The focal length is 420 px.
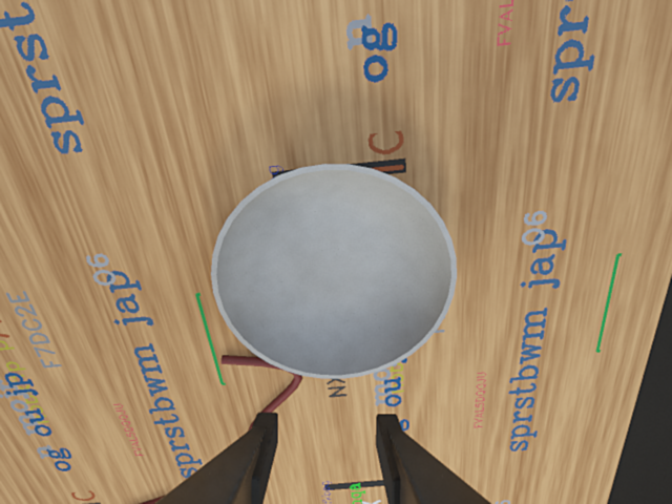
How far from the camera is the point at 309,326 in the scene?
285 mm

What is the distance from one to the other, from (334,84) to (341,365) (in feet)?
0.57

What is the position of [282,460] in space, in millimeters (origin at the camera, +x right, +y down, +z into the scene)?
(-46, 179, 360)

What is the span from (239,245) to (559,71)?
20.4 centimetres

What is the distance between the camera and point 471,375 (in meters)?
0.32

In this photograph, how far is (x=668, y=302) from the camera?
1168 millimetres

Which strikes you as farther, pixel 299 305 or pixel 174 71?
pixel 299 305

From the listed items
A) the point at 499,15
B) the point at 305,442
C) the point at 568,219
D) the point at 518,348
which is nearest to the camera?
the point at 499,15

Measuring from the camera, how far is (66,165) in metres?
0.25

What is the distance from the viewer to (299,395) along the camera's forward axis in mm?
328

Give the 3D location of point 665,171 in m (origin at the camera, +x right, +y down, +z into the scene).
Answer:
(0.201, -0.049, 0.255)

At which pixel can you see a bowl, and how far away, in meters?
[334, 271], 0.277 meters

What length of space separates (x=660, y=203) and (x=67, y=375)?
43.0 cm

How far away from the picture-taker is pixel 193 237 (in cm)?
26.9

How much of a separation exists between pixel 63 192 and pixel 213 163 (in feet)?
0.31

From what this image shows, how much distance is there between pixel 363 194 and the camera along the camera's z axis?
0.812 ft

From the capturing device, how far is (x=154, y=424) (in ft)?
1.11

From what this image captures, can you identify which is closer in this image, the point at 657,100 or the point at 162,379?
the point at 657,100
